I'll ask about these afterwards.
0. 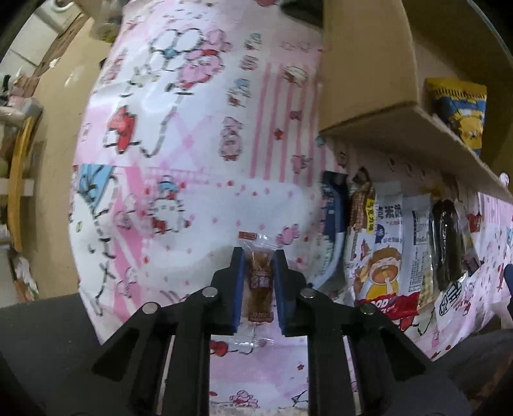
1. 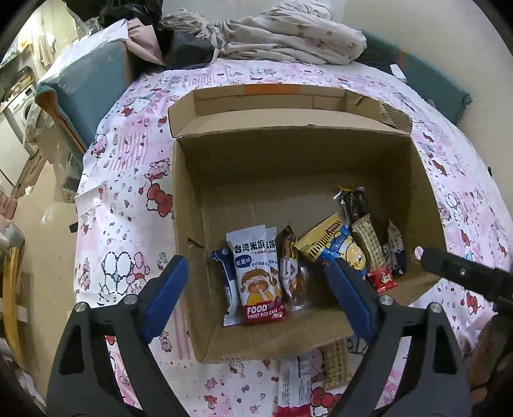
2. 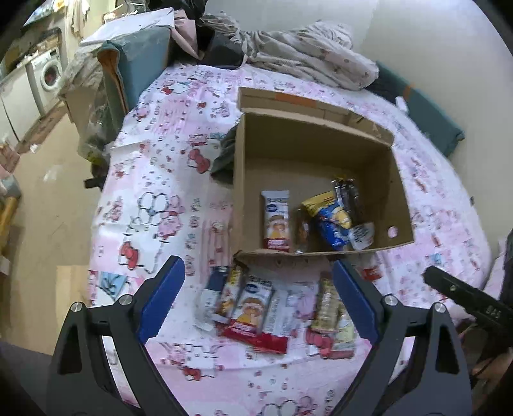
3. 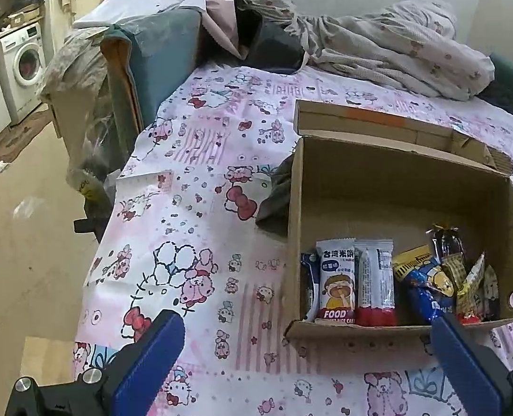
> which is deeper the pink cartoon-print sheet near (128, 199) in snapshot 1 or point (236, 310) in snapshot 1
the pink cartoon-print sheet near (128, 199) in snapshot 1
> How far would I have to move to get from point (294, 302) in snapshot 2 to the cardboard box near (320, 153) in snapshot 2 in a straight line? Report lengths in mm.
250 millimetres
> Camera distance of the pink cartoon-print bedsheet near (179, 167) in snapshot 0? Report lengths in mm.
122 millimetres
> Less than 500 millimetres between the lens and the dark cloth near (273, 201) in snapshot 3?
yes
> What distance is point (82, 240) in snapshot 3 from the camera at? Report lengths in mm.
977 millimetres
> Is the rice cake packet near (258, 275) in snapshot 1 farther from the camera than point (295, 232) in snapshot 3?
no
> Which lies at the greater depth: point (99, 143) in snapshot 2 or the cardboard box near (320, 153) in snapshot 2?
point (99, 143) in snapshot 2
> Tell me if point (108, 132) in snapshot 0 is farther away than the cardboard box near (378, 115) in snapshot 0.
yes
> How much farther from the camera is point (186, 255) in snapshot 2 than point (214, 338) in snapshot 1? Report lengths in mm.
108 millimetres
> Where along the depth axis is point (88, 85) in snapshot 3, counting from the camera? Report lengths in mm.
622 millimetres
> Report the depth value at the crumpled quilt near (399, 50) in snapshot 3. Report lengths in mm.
843 millimetres
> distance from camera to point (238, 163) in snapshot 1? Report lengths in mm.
211 millimetres
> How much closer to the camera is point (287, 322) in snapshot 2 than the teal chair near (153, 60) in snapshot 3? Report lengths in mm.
264 millimetres
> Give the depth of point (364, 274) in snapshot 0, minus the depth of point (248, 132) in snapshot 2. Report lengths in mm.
-174 millimetres
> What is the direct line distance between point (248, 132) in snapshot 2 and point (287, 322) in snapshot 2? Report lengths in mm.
273 millimetres
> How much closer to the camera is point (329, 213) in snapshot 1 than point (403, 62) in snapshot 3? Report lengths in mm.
595 millimetres
